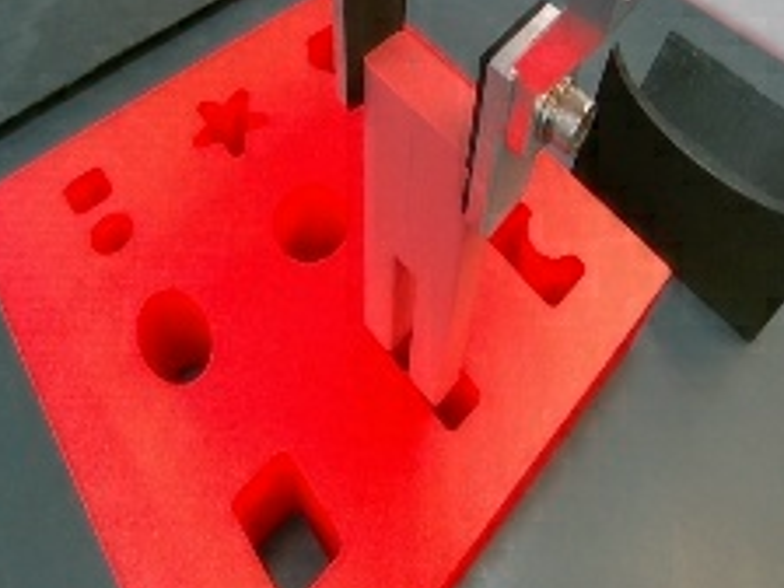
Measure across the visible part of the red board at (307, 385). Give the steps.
Actual span ≈ 23.8 cm
Endpoints: (19, 176), (495, 522)
Span in pixels = √((495 - 19)² + (522 - 176)²) = 588 px
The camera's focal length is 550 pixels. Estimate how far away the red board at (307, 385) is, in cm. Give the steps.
Depth = focal length · actual span / span in pixels = 550 · 23.8 / 588 = 22.3 cm
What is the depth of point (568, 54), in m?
0.104
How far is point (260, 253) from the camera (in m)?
0.239
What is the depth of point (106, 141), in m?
0.266
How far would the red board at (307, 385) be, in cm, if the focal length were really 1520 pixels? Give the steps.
Depth = focal length · actual span / span in pixels = 1520 · 23.8 / 588 = 61.5 cm
